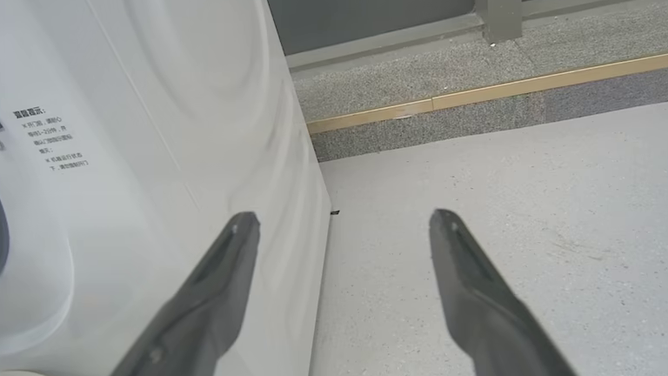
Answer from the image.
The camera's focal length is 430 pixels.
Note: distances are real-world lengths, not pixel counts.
- Please estimate how far the spot at pixel x=348, y=98 lies from the spot at pixel x=533, y=204.
- 46.8 centimetres.
- What's the camera depth reading for the spot at pixel x=131, y=81?
- 31.2 centimetres.
- Okay, the spot at pixel x=15, y=108 versus the spot at pixel x=533, y=204: which one's closer to the camera?
- The spot at pixel x=15, y=108.
- What distance separates the spot at pixel x=67, y=29 from the camera?
- 26.0 centimetres.
- How far does the camera sit from the spot at pixel x=348, y=98?
- 99.5 centimetres.
